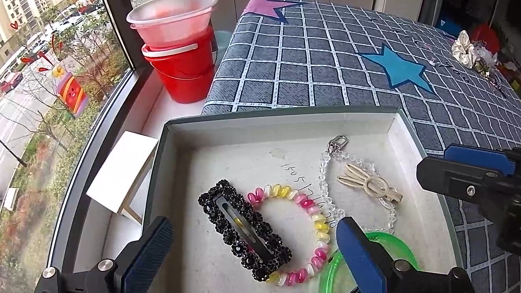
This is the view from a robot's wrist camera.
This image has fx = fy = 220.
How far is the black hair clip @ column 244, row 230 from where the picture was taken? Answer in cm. 13.6 cm
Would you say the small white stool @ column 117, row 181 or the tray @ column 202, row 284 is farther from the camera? the small white stool
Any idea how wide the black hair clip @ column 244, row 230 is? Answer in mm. 29 mm
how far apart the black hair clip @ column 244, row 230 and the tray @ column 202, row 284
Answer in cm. 4.9 cm
